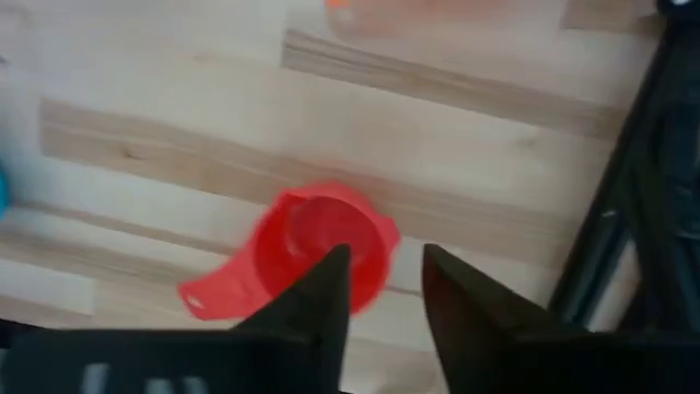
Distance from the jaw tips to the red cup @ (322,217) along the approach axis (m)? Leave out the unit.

0.120

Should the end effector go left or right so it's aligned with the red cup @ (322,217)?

left

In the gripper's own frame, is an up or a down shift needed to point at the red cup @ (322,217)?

down

